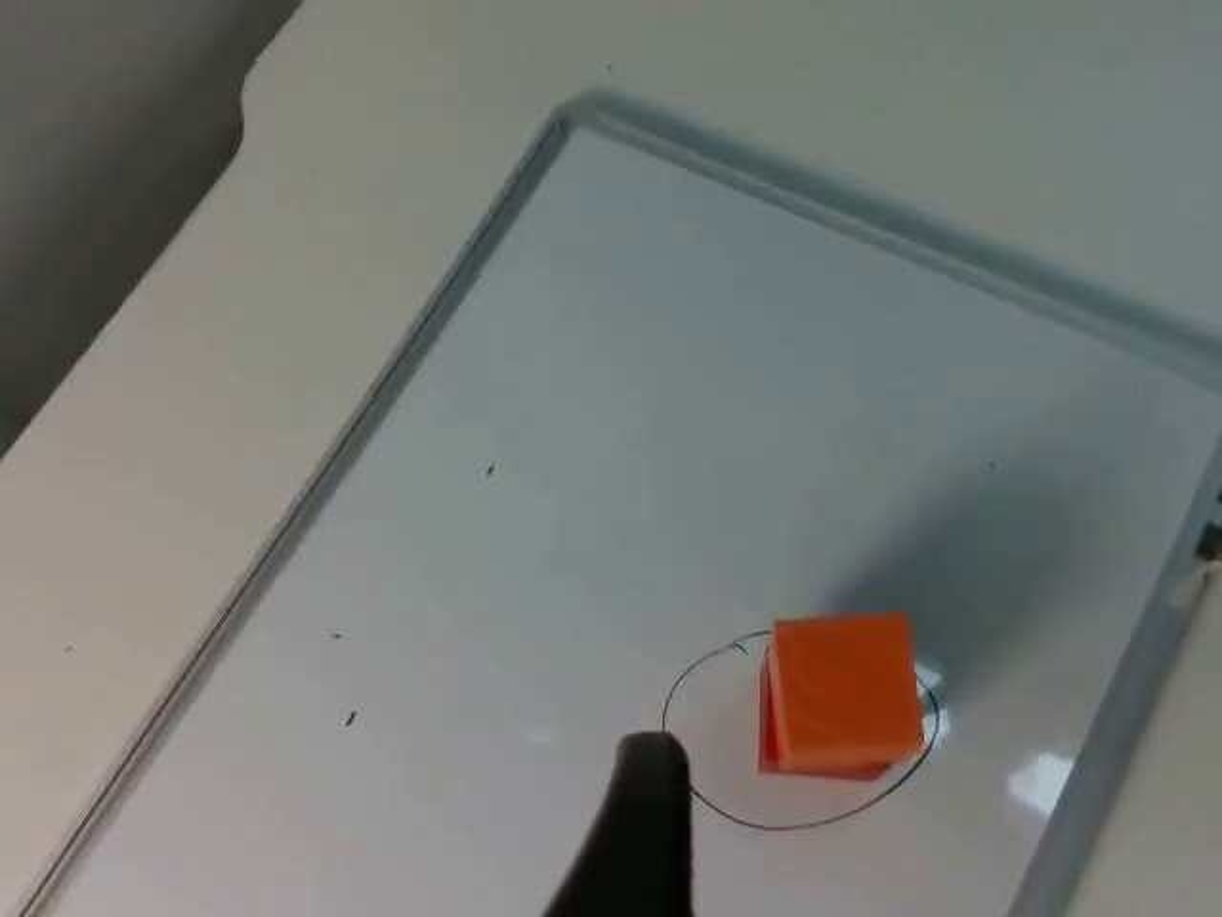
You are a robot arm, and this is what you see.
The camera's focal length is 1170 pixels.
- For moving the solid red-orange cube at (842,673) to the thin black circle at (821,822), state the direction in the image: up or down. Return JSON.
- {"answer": "down"}
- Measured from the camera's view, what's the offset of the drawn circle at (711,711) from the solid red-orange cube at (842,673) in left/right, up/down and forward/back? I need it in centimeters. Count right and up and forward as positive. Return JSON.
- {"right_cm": -4.0, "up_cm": -3.3, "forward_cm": 9.6}
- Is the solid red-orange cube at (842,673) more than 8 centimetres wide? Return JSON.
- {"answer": false}
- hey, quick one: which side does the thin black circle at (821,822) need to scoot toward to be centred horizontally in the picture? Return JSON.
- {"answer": "left"}
